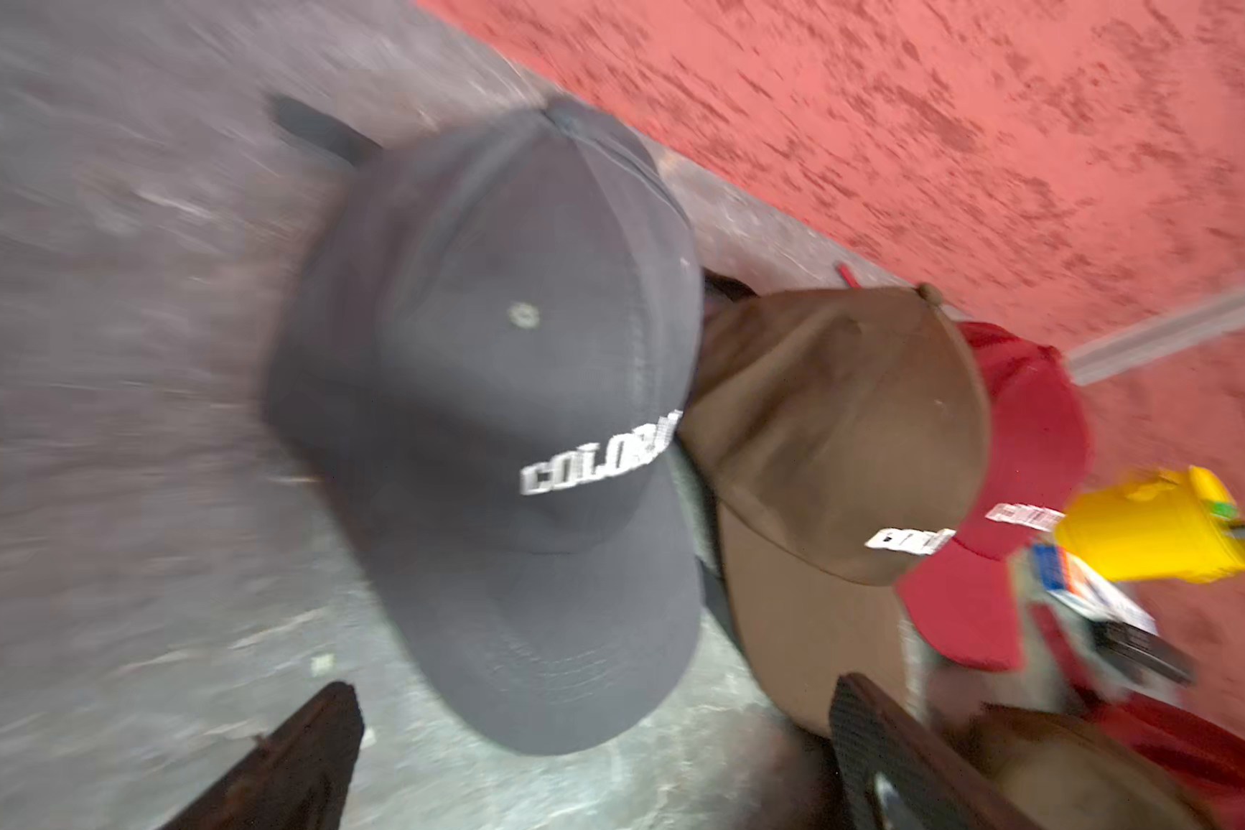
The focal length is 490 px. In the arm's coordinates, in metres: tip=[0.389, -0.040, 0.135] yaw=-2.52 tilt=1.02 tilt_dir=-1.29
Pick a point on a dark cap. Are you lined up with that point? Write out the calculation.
Dark cap: at (483, 360)
Where the gripper would land if lowered straight down: (447, 694)
Error right in the picture ≈ -0.023 m (measured parallel to the ground, though from here the point appears right of the landing spot)
Error up in the picture ≈ 0.083 m
Picture right, in the arm's axes = (cos(yaw), sin(yaw)) = (cos(-2.52), sin(-2.52)) = (-0.813, -0.582)
Picture up, in the arm's axes = (-sin(yaw), cos(yaw)) = (0.582, -0.813)
Move = error right × picture right + error up × picture up = -0.023 × (-0.813, -0.582) + 0.083 × (0.582, -0.813) = (0.067, -0.054) m
Target = tip + move = (0.389, -0.040) + (0.067, -0.054) = (0.456, -0.094) m
Distance to move = √(0.067² + (-0.054)²) = 0.086 m
Lined up (within 0.02 m)? 0.086 ≥ 0.02, so no
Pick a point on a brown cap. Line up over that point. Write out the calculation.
Brown cap: at (833, 432)
Where the gripper would land if lowered straight down: (447, 694)
Error right in the picture ≈ 0.141 m
Error up in the picture ≈ 0.101 m
Picture right, in the arm's axes = (cos(yaw), sin(yaw)) = (cos(-2.52), sin(-2.52)) = (-0.813, -0.582)
Picture up, in the arm's axes = (-sin(yaw), cos(yaw)) = (0.582, -0.813)
Move = error right × picture right + error up × picture up = 0.141 × (-0.813, -0.582) + 0.101 × (0.582, -0.813) = (-0.056, -0.164) m
Target = tip + move = (0.389, -0.040) + (-0.056, -0.164) = (0.333, -0.204) m
Distance to move = √((-0.056)² + (-0.164)²) = 0.173 m
Lined up to begin with (within 0.02 m)? 0.173 ≥ 0.02, so no
